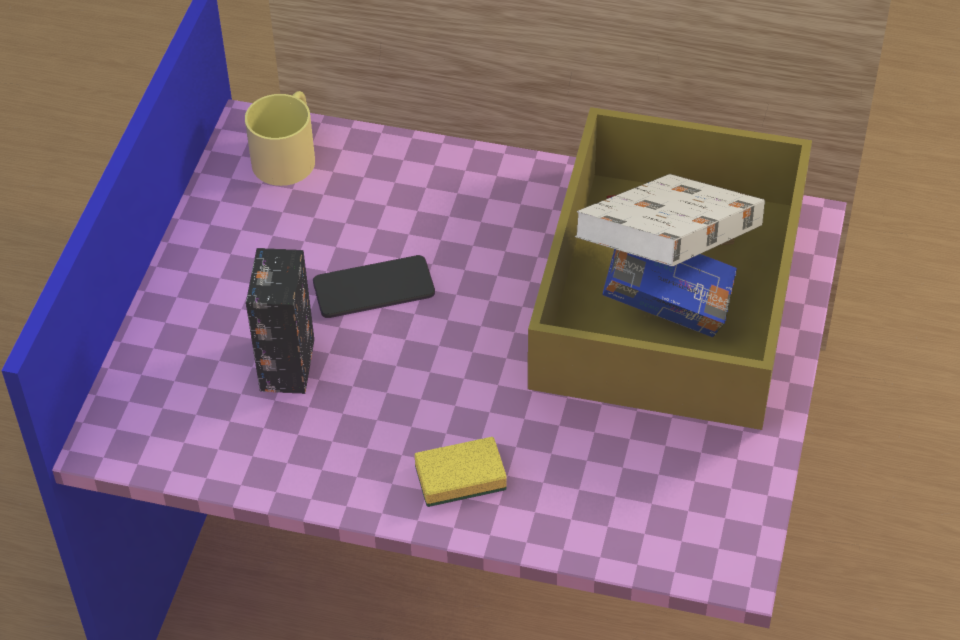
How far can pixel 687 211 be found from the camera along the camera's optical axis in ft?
8.211

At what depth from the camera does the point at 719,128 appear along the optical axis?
2663 mm

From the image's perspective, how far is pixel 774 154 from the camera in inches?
104.93

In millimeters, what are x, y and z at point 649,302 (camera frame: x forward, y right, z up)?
(2520, 214, 22)

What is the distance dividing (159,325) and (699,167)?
2.487 ft

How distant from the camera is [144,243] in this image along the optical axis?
2647 millimetres

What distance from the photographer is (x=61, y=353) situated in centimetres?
242.6

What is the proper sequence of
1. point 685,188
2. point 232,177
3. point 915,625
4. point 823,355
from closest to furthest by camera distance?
point 685,188 < point 232,177 < point 915,625 < point 823,355

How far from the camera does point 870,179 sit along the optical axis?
3.610m

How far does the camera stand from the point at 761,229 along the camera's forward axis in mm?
2703

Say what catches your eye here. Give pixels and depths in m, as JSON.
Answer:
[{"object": "box", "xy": [674, 289], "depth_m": 2.520}, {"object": "sponge", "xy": [460, 471], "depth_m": 2.421}]

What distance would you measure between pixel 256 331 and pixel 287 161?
0.374 metres

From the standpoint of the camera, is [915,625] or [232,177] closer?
[232,177]

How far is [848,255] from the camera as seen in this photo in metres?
3.492

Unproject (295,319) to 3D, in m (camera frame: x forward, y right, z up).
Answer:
(2.422, -0.224, 0.001)

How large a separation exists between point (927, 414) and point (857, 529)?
0.872 feet

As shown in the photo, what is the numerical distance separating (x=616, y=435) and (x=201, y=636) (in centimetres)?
86.1

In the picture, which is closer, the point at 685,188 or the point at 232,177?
the point at 685,188
